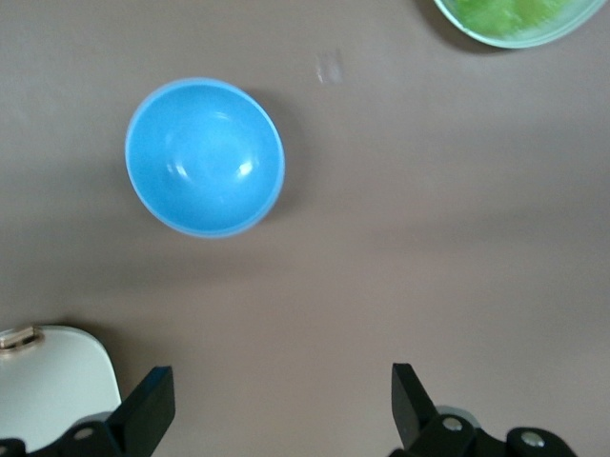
distance from the blue bowl located at (x=205, y=158) to the point at (x=415, y=400)	31 cm.
viewer distance to the blue bowl located at (x=205, y=158)	37 cm.
the point at (x=214, y=59)–the point at (x=285, y=39) distance	7 cm.
the point at (x=43, y=118) depth from viewpoint	35 cm.
